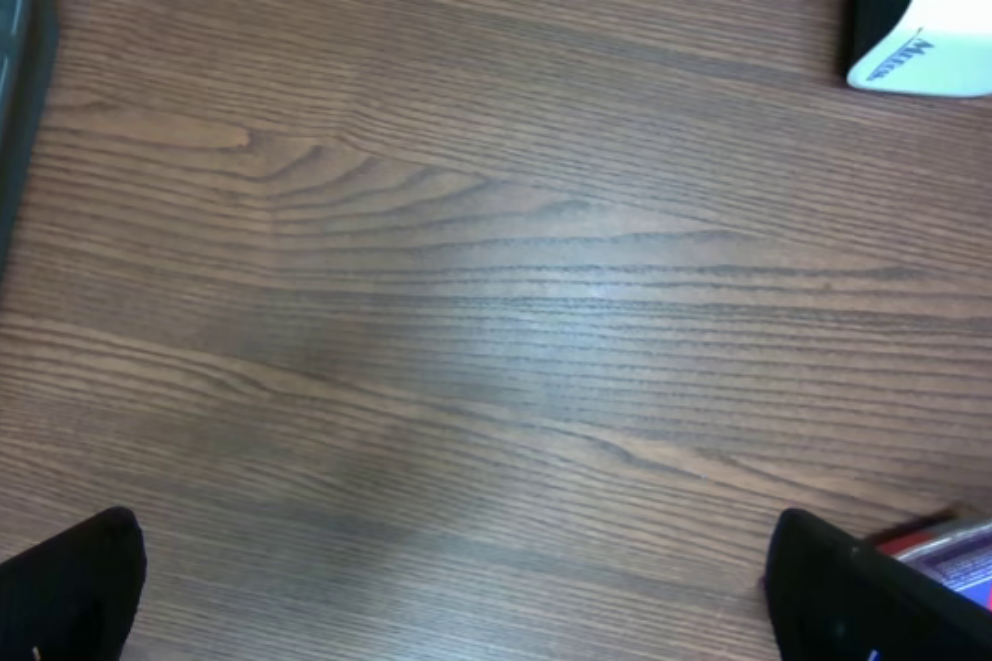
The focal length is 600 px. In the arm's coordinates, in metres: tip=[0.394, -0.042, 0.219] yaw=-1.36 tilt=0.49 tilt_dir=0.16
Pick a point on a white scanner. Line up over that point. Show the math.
White scanner: pixel (934, 46)
Where the gripper would land: (430, 411)
Error right in the image: about 0.237 m
Error up in the image: about 0.179 m
Image right, in the arm's axes = (cos(yaw), sin(yaw)) = (cos(-1.36), sin(-1.36)) = (0.209, -0.978)
Image up, in the arm's axes = (-sin(yaw), cos(yaw)) = (0.978, 0.209)
Move = error right * image right + error up * image up = 0.237 * (0.209, -0.978) + 0.179 * (0.978, 0.209) = (0.225, -0.194) m
New position = tip + move = (0.394, -0.042) + (0.225, -0.194) = (0.619, -0.236) m
Length of the move = sqrt(0.225^2 + (-0.194)^2) = 0.297 m
Lined up already (within 0.02 m)? 0.297 >= 0.02, so no
